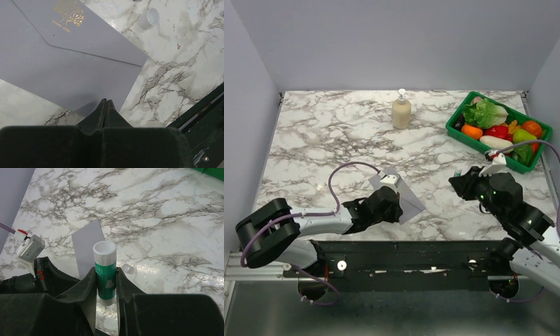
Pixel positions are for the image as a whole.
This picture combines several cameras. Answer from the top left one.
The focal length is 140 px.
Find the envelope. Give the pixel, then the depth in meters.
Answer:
[70,70], 0.151 meters

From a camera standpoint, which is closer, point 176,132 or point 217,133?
point 176,132

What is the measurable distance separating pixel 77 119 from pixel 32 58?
81 millimetres

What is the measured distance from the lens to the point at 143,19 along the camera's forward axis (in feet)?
0.57

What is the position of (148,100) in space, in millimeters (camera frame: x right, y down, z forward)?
(51, 22, 200)

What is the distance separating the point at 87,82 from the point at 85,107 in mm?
31

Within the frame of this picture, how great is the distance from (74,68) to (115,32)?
2.68 inches

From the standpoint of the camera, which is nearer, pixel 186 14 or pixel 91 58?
pixel 91 58

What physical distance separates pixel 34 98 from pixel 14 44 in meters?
0.06

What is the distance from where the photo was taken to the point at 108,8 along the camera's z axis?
6.45 inches

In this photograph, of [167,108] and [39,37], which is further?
[167,108]

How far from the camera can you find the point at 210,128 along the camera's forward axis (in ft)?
0.88

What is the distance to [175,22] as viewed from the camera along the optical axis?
208 millimetres

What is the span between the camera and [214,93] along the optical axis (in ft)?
0.87

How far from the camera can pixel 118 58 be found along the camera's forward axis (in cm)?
17.4

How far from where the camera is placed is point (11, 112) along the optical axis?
0.13m

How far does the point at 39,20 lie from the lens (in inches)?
5.32

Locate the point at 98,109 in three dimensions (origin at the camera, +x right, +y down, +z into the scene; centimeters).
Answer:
(-1.2, 2.0, 11.2)
